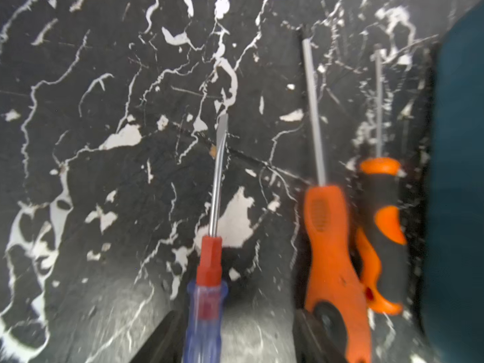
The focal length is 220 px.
offset to the translucent blue-handled screwdriver @ (208, 263), gripper frame (cm; use signs: + is right and up and forward) ... (-1.7, +0.7, +2.6)
